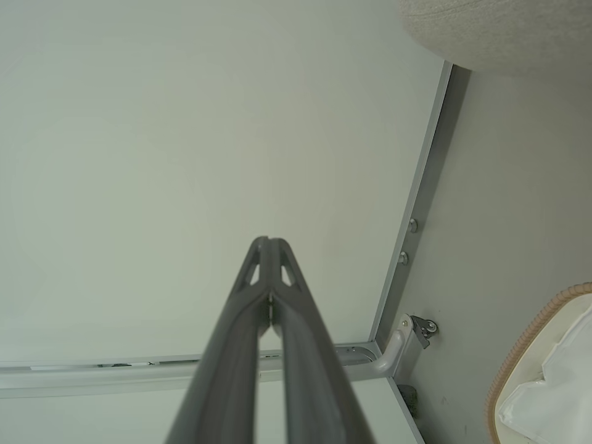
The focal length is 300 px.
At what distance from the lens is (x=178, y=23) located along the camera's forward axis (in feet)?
1.60

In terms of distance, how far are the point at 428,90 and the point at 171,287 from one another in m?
0.72

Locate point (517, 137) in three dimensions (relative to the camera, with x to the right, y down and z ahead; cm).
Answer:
(37.9, -14.6, 55.4)

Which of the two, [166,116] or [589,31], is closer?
[589,31]

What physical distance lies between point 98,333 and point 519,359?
0.89 metres

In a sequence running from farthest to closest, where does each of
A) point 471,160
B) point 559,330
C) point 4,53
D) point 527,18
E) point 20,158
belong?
point 471,160, point 20,158, point 4,53, point 559,330, point 527,18

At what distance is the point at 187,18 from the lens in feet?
1.60

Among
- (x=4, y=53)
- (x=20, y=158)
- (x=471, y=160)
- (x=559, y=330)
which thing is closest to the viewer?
(x=559, y=330)

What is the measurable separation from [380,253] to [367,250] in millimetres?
36

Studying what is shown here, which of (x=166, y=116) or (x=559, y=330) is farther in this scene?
(x=166, y=116)

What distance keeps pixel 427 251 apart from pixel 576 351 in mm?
446

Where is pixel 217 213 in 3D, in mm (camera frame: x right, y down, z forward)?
(-176, -20, 664)

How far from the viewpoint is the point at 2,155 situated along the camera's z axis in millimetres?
501

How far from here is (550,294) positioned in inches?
19.81

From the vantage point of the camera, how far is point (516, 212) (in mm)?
561

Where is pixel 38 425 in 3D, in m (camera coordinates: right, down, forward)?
(-0.594, 0.476, 0.611)

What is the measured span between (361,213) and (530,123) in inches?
13.57

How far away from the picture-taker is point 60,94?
48.5 cm

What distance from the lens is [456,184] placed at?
0.70 metres

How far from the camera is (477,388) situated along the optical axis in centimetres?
64.8

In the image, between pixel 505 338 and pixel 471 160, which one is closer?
pixel 505 338

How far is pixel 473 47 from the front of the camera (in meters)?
0.26

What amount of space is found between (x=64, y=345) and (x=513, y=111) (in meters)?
1.16
